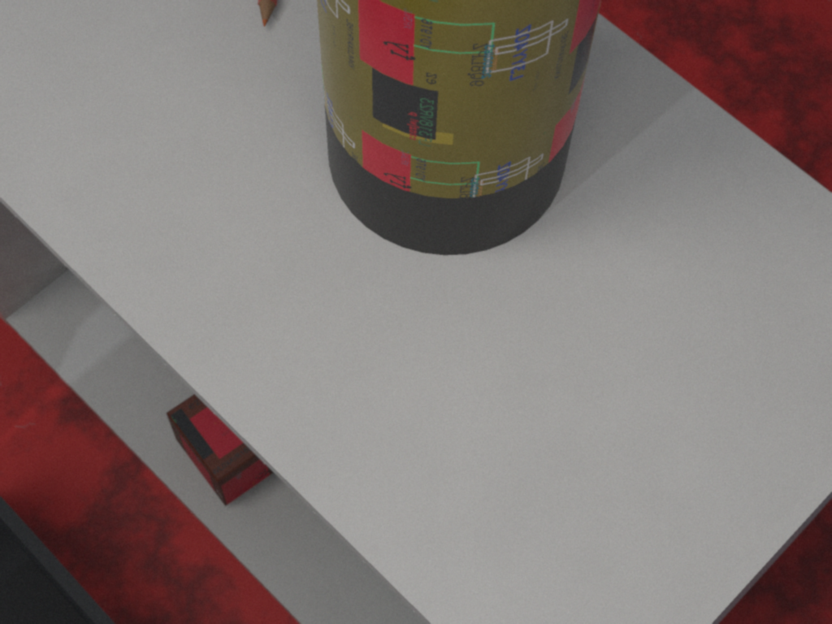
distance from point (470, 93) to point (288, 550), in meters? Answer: 0.338
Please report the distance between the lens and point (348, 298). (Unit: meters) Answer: 0.497
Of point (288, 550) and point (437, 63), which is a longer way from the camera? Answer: point (288, 550)
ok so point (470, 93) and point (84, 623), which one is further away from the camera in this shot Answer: point (84, 623)
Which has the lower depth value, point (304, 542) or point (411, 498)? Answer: point (411, 498)
